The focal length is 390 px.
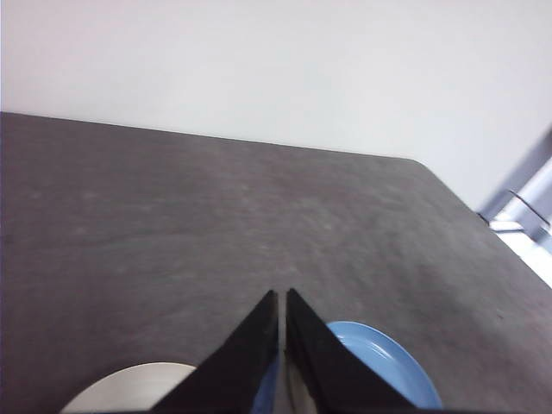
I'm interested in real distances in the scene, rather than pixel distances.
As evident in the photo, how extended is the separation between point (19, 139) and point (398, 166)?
914 millimetres

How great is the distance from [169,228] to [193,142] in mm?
266

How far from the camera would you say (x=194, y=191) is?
2.217ft

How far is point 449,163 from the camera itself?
4.198 feet

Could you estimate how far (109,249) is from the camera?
0.511m

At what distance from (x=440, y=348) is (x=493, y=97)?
32.95 inches

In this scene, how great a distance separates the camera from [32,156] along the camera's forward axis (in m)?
0.583

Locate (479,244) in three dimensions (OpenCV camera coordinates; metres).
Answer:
(0.484, 0.091, 0.966)

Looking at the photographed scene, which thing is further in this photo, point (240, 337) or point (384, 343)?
point (384, 343)

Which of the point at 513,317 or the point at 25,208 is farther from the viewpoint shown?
the point at 513,317

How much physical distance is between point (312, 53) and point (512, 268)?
2.243 feet

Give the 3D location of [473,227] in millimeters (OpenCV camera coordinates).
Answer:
(497, 52, 1026)

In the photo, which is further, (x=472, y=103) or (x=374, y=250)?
(x=472, y=103)

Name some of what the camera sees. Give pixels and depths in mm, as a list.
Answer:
- blue plate (379, 363): 538 mm
- white plate (129, 385): 383 mm

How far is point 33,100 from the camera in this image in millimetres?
632

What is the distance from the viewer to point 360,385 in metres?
0.072

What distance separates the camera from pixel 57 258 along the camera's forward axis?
0.470 metres

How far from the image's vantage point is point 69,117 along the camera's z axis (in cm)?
67.8
